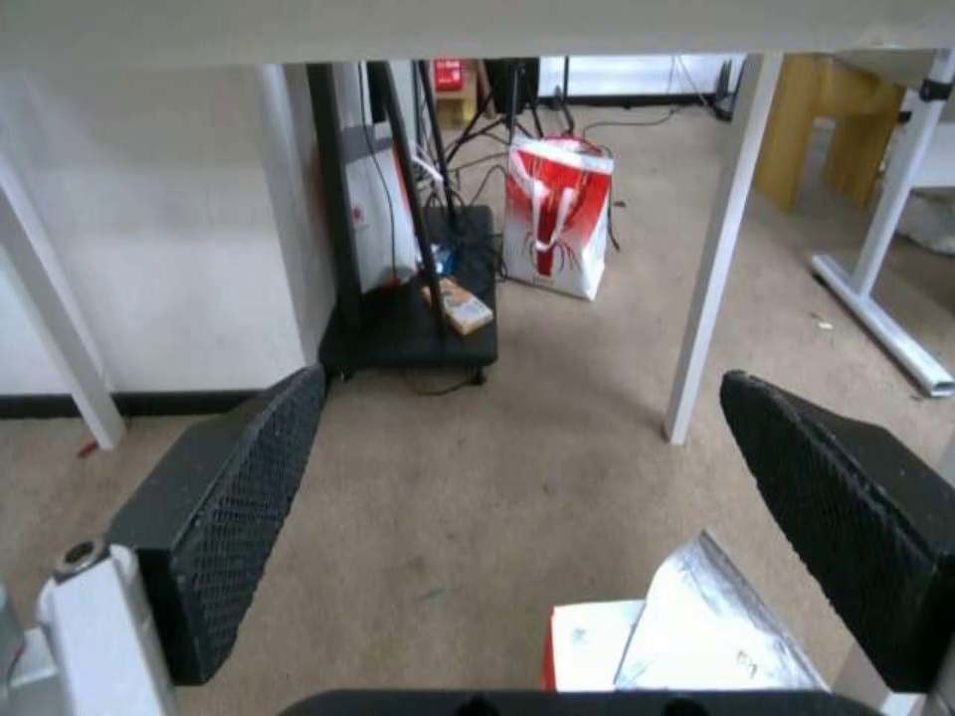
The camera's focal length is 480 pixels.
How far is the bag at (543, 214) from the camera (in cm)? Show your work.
True size ≈ 28.4 cm
Opposite edges: (506, 211), (607, 220)
Size in the image = √((607 - 506)² + (220 - 211)²) = 101 px
Distance = focal length · true size / size in the image = 480 · 28.4 / 101 = 135.0 cm
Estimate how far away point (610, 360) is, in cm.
122.3
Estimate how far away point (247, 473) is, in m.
0.081
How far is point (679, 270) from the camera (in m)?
1.528
